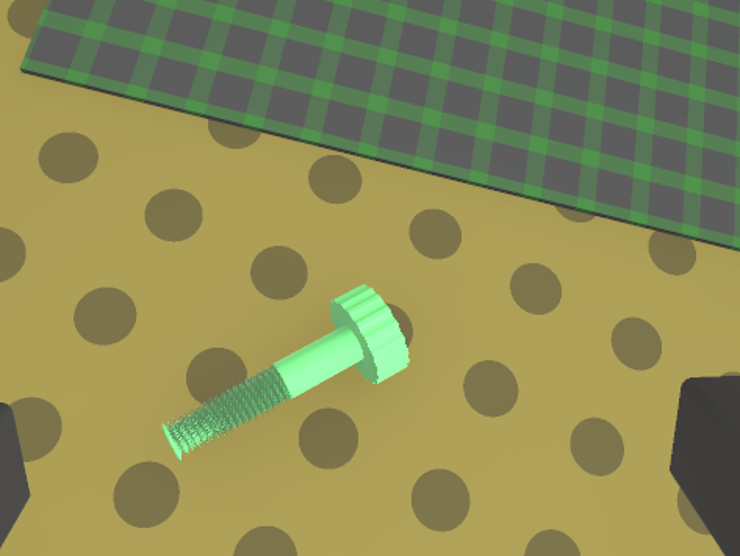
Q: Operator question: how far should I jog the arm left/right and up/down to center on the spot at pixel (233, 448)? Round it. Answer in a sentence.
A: Along its own axes, the gripper should go toward the spot at pixel (233, 448) by 1 in left and 1 in down.
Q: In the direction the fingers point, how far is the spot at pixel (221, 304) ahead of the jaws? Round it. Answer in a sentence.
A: Looking down the gripper's axis, the fingertips are behind the spot at pixel (221, 304) by 2 in.
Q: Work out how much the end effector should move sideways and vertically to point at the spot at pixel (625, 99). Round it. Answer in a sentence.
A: The horizontal and vertical correction to target the spot at pixel (625, 99) is 3 in right and 1 in up.
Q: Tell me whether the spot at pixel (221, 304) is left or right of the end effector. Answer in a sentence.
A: The spot at pixel (221, 304) lies to the gripper's left.
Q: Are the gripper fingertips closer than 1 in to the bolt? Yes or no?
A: no
